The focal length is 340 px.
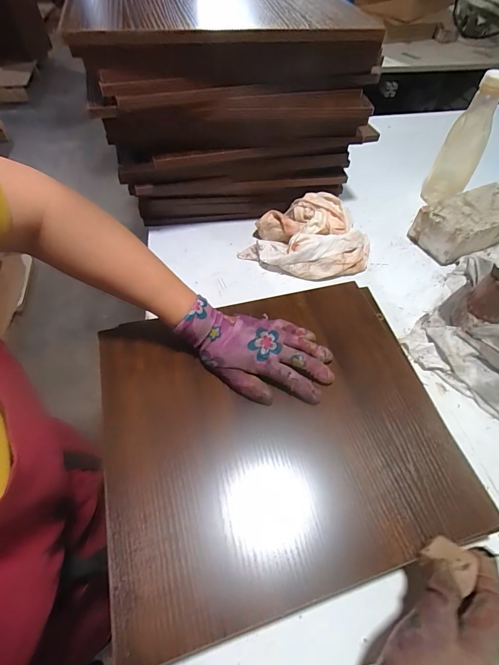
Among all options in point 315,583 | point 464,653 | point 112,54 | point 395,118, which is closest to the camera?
point 464,653

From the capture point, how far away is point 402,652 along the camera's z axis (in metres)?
0.240

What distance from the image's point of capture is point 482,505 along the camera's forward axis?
1.094 feet

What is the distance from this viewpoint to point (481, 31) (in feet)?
4.308

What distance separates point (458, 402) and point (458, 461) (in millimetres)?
120

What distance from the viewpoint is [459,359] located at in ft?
1.512

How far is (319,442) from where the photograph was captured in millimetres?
371

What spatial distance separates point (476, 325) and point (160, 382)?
1.575 ft

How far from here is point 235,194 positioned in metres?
0.629

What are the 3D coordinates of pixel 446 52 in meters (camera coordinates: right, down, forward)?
(0.786, -1.104, 1.319)

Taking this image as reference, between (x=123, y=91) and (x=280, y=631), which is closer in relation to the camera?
(x=280, y=631)

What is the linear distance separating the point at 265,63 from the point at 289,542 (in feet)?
1.789

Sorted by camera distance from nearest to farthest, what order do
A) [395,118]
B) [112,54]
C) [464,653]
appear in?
[464,653]
[112,54]
[395,118]

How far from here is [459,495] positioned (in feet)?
1.111

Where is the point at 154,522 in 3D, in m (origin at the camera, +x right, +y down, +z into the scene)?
(-0.090, 0.183, 0.324)

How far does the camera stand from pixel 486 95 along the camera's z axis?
1.792 ft

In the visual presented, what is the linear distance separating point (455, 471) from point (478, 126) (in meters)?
0.597

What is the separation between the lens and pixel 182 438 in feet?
1.244

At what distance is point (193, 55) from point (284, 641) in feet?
2.078

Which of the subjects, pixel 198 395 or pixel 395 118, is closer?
pixel 198 395

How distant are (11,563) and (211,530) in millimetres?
163

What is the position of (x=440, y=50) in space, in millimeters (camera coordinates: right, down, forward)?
(767, -1126, 1334)

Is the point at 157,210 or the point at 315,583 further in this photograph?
the point at 157,210
